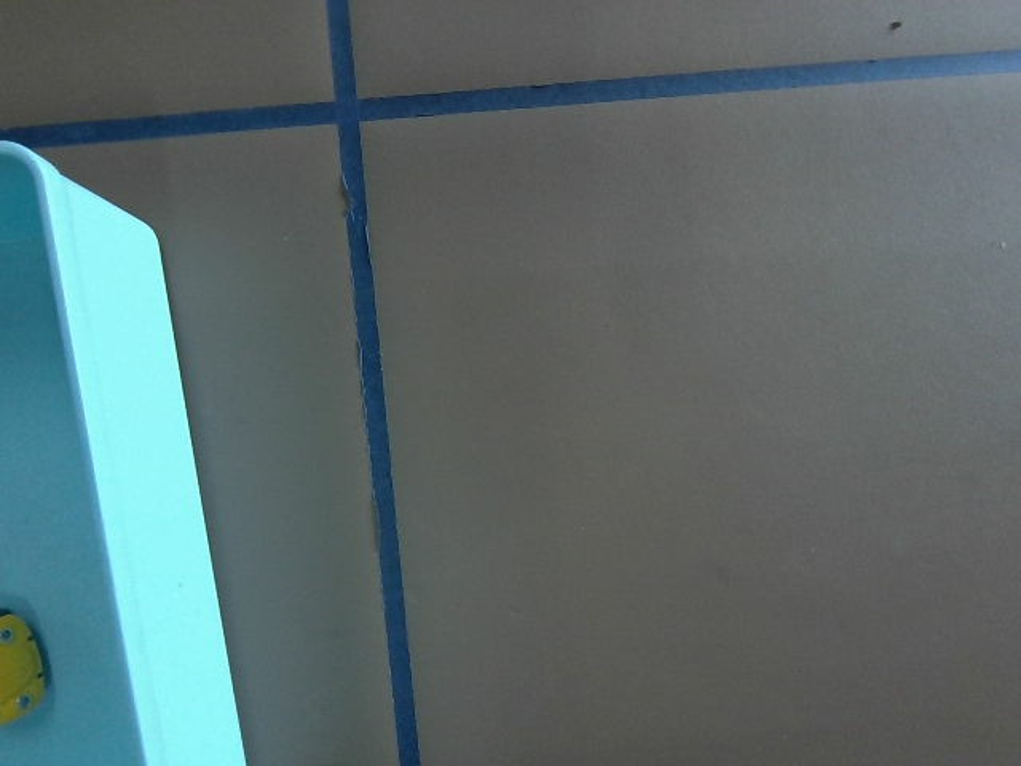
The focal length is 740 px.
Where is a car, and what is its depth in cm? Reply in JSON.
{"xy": [23, 674], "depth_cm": 32.9}
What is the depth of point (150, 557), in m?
0.277
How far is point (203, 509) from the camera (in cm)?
34.7
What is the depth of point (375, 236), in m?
0.343
